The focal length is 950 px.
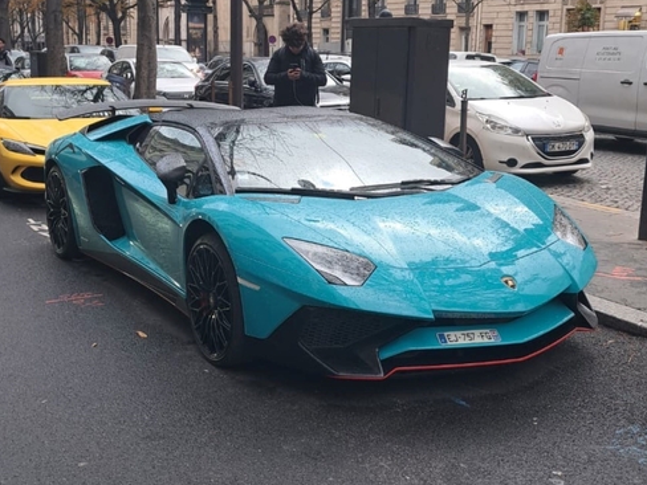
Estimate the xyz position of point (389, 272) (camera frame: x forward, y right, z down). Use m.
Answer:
(4.31, 0.30, 0.14)

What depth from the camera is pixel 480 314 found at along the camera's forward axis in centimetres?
429

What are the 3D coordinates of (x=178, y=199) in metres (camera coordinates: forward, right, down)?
(5.45, -0.83, -0.25)

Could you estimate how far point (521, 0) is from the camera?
158 ft

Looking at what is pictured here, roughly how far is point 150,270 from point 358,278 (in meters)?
2.01

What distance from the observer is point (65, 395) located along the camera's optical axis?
4.65 meters

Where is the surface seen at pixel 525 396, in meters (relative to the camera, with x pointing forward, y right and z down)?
(4.53, 0.97, 0.74)

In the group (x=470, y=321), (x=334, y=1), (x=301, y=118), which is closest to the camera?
(x=470, y=321)

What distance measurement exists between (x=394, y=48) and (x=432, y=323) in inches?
247

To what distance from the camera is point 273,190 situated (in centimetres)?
511

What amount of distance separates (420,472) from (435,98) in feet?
22.7

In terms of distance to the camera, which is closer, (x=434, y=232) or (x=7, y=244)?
(x=434, y=232)

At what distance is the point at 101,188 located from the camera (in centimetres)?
659

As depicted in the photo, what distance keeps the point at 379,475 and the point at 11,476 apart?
1448 mm

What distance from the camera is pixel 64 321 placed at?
19.5 feet

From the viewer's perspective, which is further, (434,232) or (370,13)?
(370,13)

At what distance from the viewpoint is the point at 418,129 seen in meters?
10.0

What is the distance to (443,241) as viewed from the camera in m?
4.61

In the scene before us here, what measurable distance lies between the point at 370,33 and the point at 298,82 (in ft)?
3.20

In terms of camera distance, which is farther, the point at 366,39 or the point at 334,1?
the point at 334,1

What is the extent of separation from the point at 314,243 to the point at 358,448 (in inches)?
39.4

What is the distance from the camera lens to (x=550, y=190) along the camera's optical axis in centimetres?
1119

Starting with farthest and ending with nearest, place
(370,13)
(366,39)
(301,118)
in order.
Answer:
(370,13) > (366,39) > (301,118)
